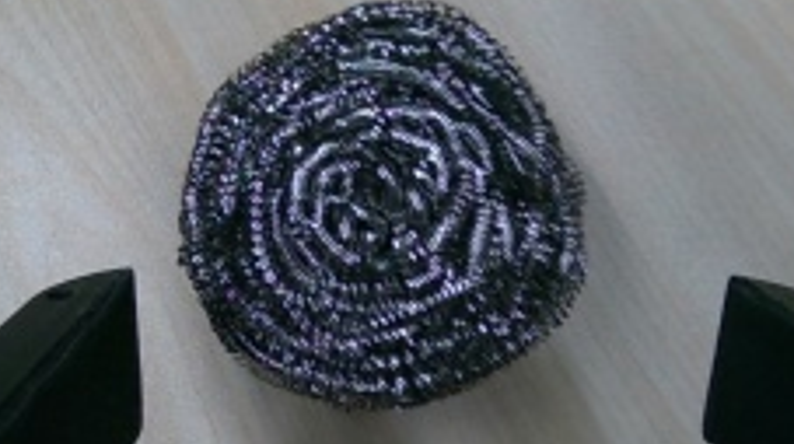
**Question:** Let's figure out how wide the scrubber at pixel column 383, row 246 is. Give it in centimetres. Roughly is fine.
**Answer:** 5 cm

